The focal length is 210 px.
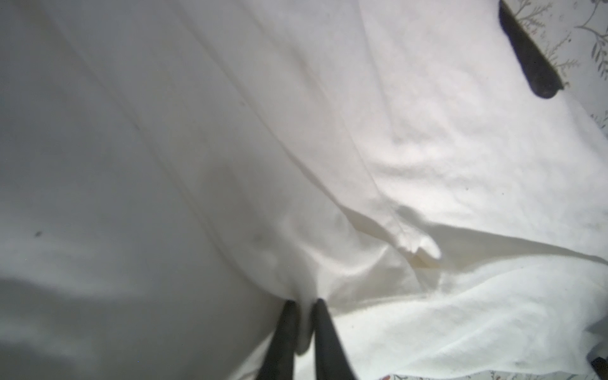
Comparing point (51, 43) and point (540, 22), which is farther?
point (540, 22)

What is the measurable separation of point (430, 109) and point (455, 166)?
0.124 ft

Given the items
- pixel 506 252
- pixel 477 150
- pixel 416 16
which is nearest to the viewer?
pixel 416 16

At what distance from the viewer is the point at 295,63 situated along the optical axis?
0.086 metres

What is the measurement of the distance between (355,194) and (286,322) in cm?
6.1

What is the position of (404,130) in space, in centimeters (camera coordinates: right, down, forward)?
(5.2, -2.9, 11.1)

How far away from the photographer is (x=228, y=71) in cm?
8.1

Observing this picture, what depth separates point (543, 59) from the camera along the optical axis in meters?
0.124

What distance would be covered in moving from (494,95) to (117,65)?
0.606 ft

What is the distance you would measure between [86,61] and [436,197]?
164mm

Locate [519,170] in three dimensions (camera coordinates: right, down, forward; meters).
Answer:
(0.150, -0.013, 0.148)

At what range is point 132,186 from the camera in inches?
3.09

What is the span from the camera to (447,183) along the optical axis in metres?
0.126

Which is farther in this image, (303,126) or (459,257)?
(459,257)

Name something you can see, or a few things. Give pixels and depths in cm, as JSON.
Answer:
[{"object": "off-white t-shirt", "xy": [329, 131], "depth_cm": 9.6}]

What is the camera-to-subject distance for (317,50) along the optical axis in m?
0.087

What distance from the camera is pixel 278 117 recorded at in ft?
0.291

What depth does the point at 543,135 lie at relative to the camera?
0.149 meters
